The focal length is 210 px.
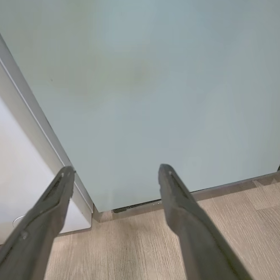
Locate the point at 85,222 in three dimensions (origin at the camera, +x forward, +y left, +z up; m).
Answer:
(0.481, 0.129, -0.195)

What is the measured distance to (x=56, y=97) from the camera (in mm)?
260

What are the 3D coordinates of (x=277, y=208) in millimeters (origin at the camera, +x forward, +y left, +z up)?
(524, -322, -162)

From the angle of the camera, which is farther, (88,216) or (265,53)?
(88,216)

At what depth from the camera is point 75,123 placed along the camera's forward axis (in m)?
0.294

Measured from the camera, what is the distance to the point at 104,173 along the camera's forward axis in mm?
380

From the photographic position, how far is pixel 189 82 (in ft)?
0.960

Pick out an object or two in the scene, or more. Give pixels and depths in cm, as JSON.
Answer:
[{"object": "pale teal cabinet", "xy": [162, 69], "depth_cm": 27.0}]

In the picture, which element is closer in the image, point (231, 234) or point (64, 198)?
point (64, 198)

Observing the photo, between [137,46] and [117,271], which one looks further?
[117,271]

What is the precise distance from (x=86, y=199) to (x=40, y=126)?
0.254 meters

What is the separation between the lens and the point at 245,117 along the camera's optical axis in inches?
14.24

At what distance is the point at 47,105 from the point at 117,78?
0.100 metres

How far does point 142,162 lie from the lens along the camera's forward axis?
1.253ft

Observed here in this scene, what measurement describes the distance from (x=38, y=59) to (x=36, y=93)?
0.147 feet

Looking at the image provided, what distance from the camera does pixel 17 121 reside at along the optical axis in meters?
0.267

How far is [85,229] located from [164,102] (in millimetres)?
408

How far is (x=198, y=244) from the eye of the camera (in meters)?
0.069
